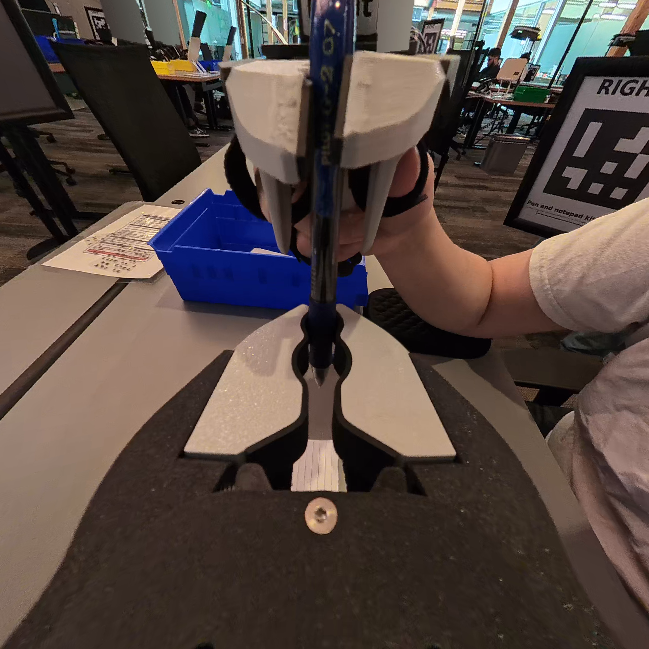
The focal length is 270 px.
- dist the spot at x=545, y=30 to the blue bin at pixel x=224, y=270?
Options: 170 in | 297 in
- 297 in
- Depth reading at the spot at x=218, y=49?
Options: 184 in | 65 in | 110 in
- 184 in
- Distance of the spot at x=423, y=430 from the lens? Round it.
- 3 in
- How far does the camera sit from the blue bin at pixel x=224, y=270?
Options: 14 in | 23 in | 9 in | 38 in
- 14 in
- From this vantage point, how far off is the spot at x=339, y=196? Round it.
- 3 in
